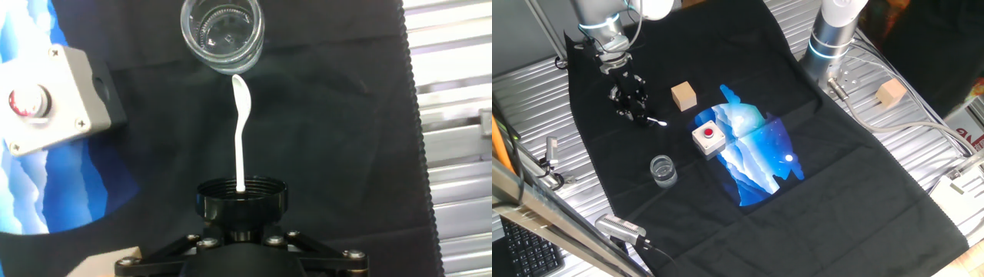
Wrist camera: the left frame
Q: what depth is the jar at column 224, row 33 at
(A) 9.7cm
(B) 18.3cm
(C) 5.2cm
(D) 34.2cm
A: D
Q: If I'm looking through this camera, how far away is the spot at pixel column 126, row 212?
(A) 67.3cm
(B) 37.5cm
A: B
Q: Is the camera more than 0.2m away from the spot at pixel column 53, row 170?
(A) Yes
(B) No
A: A
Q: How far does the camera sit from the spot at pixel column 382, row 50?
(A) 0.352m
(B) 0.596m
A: A
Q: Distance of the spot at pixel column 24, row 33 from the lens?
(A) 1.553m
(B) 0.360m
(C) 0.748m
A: B
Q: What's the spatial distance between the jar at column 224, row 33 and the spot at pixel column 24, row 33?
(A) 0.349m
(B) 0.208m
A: B
